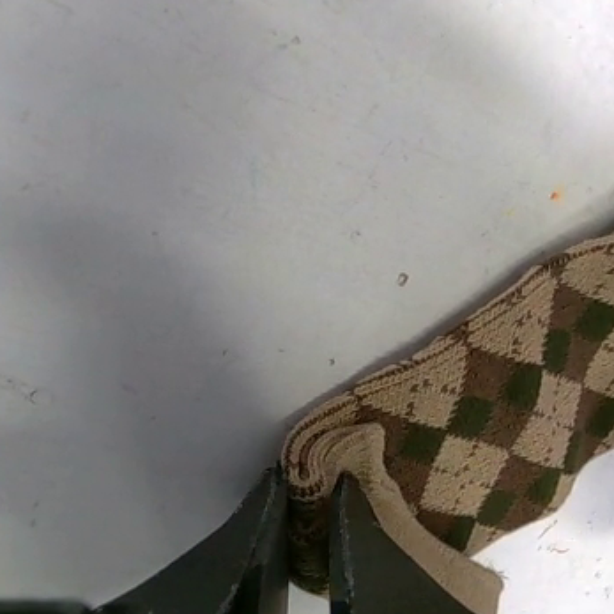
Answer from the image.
How far must you still advance to be level with the tan sock at pixel column 602, row 354?
A: 2.8 inches
B: 1.8 inches
-> B
Is the tan sock at pixel column 602, row 354 on the gripper's line, within 2 inches?
A: No
B: Yes
-> A
